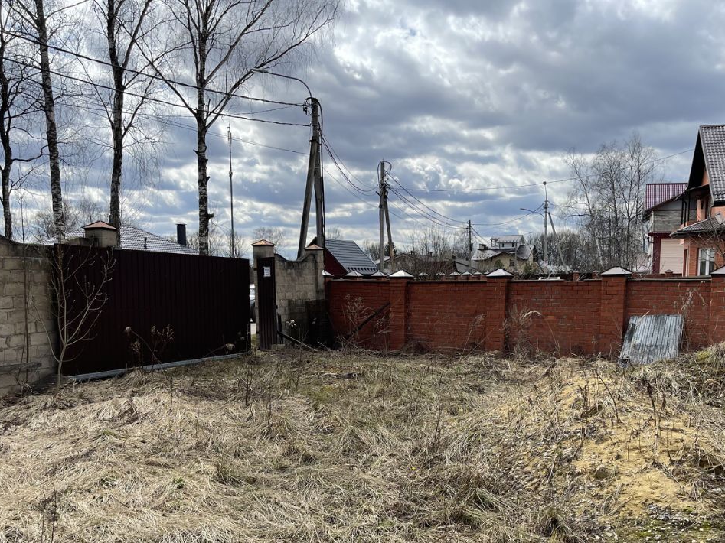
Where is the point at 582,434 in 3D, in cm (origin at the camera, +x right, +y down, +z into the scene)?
(179, 133, 388)

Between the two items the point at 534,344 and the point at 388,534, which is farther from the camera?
the point at 534,344

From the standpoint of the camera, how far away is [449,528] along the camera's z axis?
2.96 metres

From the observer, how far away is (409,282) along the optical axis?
32.2 ft

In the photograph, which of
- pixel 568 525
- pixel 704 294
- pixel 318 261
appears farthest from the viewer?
pixel 318 261

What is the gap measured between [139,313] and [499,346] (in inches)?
239

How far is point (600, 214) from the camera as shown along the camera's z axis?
3322 centimetres

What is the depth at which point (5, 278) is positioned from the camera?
20.1 feet

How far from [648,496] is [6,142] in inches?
618

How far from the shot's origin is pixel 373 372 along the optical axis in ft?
24.4

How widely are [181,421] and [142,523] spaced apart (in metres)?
1.87

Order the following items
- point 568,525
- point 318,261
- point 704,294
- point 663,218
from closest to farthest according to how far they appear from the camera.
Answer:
1. point 568,525
2. point 704,294
3. point 318,261
4. point 663,218

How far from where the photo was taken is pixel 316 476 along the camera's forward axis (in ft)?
12.5

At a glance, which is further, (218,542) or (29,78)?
(29,78)

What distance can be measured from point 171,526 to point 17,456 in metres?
1.98

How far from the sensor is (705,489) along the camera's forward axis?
293 cm

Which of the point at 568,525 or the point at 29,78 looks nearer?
the point at 568,525

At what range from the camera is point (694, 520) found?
8.79ft

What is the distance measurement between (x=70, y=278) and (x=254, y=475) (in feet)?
14.2

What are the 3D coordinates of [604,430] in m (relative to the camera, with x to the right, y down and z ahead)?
(1.96, 1.28, 3.84)

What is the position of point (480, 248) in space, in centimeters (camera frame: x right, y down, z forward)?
(1600, -313, 6518)

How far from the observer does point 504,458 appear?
12.8 feet

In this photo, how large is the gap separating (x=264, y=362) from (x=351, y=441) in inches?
167
